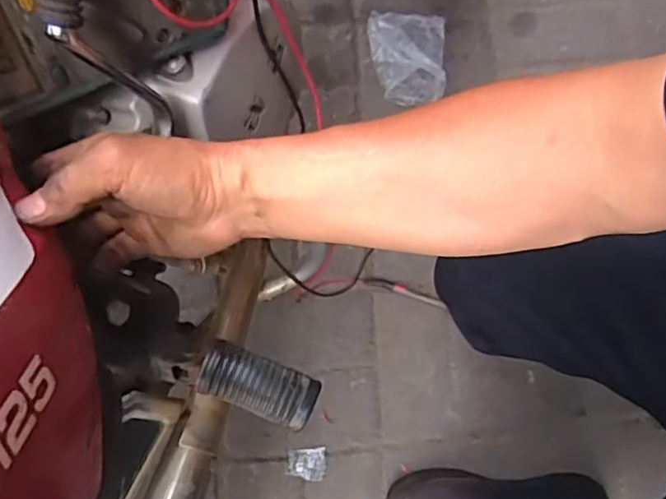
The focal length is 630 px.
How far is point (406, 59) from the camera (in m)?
0.895
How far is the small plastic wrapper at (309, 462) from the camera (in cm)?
79.0
